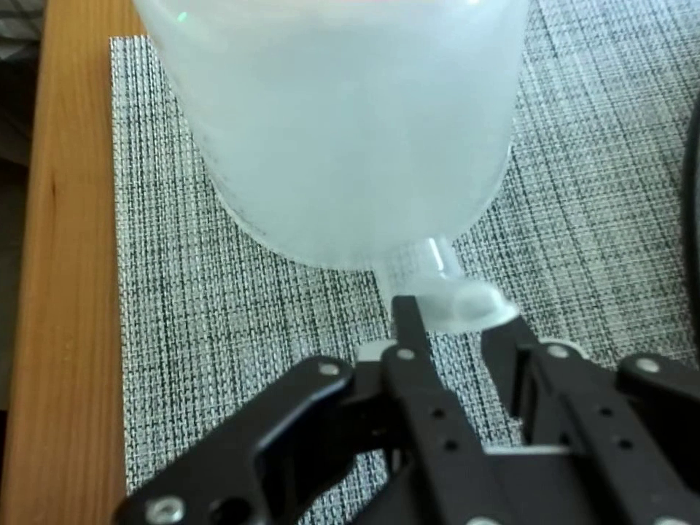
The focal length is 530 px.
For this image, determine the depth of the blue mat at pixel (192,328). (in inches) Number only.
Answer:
8
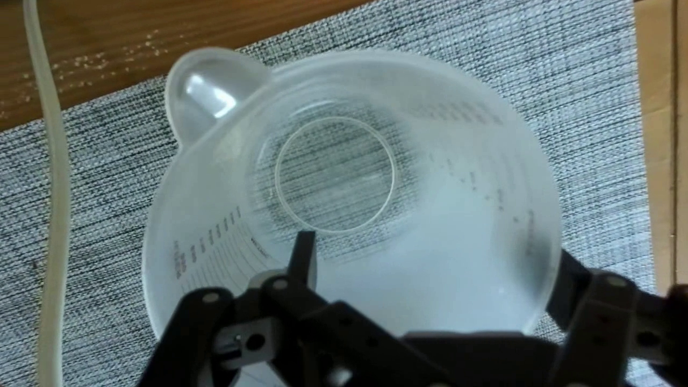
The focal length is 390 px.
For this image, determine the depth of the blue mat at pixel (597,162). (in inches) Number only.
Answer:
10
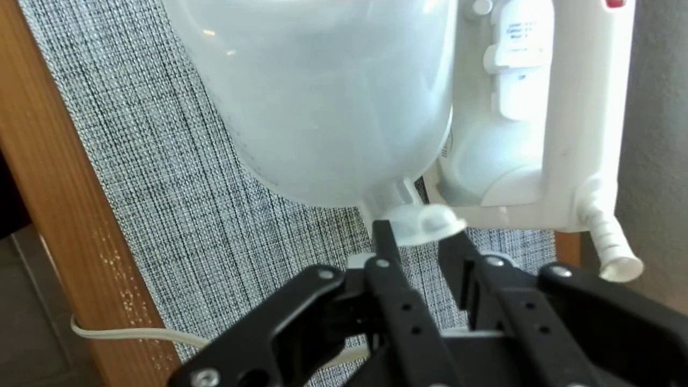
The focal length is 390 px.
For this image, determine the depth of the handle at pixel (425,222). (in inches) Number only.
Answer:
6
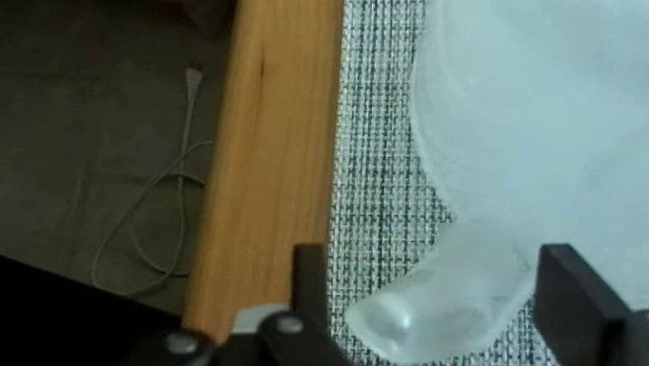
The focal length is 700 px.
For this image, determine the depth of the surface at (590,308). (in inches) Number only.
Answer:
5
